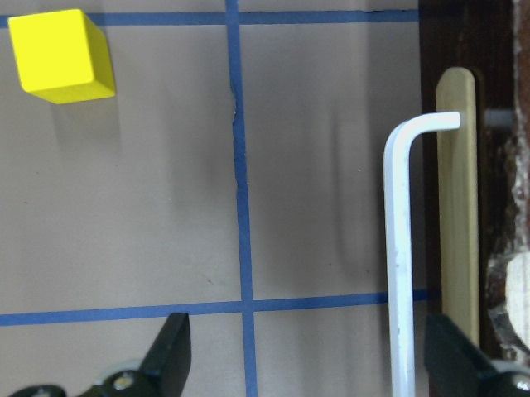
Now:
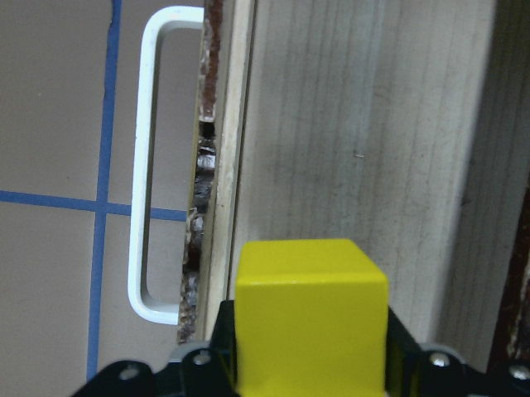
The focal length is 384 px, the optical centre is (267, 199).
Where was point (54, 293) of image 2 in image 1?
out of view
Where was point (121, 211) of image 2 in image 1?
[268, 307]
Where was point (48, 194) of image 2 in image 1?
[191, 303]
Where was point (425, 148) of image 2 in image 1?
out of view
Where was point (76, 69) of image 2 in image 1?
[205, 167]
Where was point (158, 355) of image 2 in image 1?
out of view
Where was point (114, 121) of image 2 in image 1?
[250, 214]
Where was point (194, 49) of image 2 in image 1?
[321, 125]
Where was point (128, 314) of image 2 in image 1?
out of view
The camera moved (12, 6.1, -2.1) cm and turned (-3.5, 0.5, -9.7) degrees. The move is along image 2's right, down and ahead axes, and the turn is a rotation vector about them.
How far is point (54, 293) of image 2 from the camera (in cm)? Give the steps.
Same point in image 1: out of view, so can't triangulate
Depth by eye ≈ 36.2 cm
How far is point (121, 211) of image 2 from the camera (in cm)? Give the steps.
Same point in image 1: (268, 307)
Lens distortion: small
Without the rotation = (268, 307) rotated by (3.5, -0.5, 9.7) degrees = (249, 281)
Parallax in x = 249 - 121 = 128 px
Pixels from centre = 249 - 267 = -18 px
Depth = (focal length · move right - pixels from centre · move ahead) / parallax = (384 · 12 - (-18) · (-2.1)) / 128 = (4608 - 37.8) / 128 = 4570.2 / 128 = 35.7 cm
